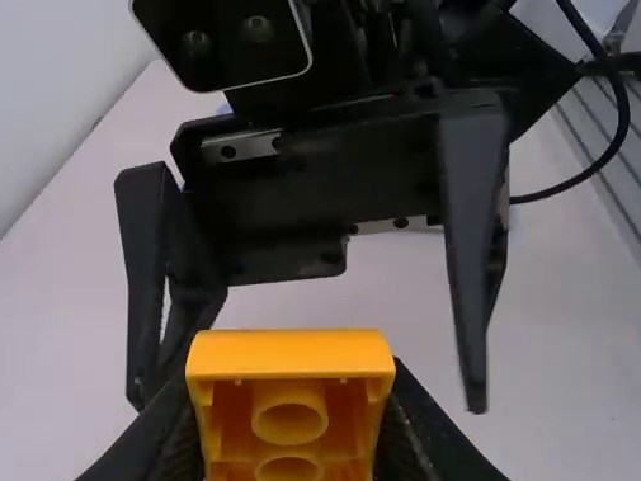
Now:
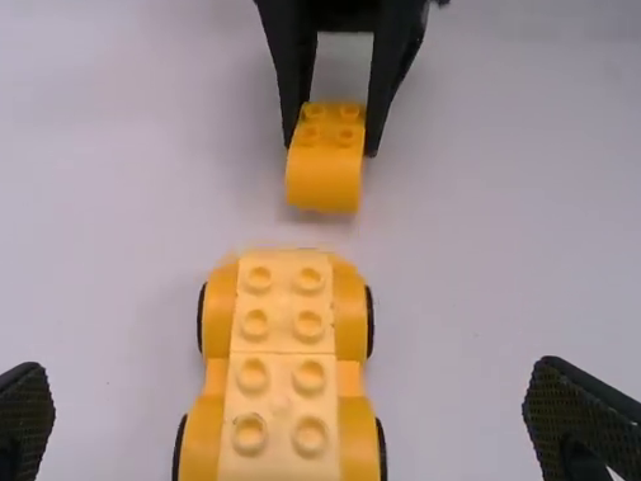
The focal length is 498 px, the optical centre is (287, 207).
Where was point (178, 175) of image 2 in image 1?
hidden
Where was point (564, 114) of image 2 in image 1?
[562, 393]
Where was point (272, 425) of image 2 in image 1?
out of view
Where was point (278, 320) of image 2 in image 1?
out of view
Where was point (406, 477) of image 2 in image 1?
out of view
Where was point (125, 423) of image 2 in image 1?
out of view
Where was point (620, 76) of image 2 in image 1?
[608, 357]
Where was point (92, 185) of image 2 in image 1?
hidden
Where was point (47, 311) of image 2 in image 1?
out of view
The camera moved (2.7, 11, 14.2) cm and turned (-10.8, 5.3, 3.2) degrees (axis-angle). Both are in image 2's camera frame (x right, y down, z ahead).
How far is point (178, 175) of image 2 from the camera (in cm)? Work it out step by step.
Same point in image 1: hidden, so can't triangulate
Estimated depth ~ 24.9 cm
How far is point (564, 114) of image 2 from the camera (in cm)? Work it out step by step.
Same point in image 1: (562, 393)
Lens distortion: small
Corrected for the turn = (562, 393) rotated by (10.8, -5.3, -3.2) degrees = (500, 274)
Shift in y = 274 - 114 = 160 px
Pixels from centre = 274 - 207 = 67 px
Depth = (focal length * move down - pixels from centre * move ahead) / shift = (498 * 11 - 67 * 14.2) / 160 = (5478 - 951.4) / 160 = 4526.6 / 160 = 28.3 cm
